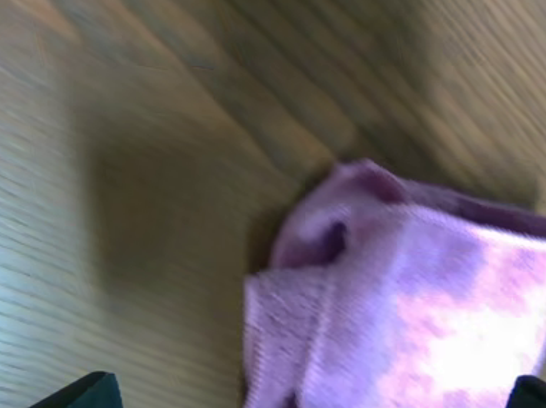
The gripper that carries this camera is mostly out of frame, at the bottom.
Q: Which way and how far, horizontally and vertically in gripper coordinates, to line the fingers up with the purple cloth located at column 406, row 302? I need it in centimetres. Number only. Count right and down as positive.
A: 3.6, 2.6
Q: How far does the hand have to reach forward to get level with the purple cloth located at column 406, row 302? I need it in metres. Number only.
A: 0.072
